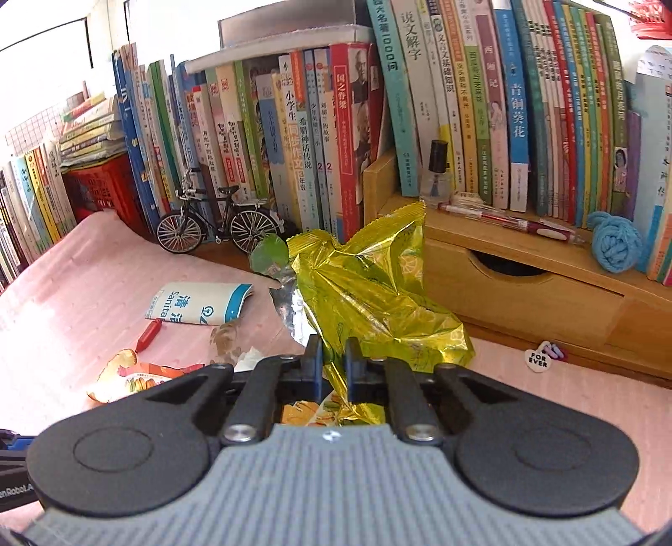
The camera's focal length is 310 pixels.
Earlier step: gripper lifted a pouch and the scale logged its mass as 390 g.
Is the spot at [473, 305] farther from the camera than the spot at [266, 264], or is it the other way around?
Answer:
spot at [266, 264]
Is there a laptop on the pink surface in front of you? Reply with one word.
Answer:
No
Is it the case that the spot at [146, 99] is closer to the camera than the nail polish bottle at [437, 172]? Return a boolean.
Answer:
false
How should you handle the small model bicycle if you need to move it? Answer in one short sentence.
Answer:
Grip it gently by its frame so the thin wheels and handlebars don't bend.
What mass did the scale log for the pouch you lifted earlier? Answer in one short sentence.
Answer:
The scale logged the pouch at 390 g.
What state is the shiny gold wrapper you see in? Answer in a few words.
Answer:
Crumpled
I'd like the distance from the camera to the spot at [466, 140]. Measure in millimetres.
Answer:
248
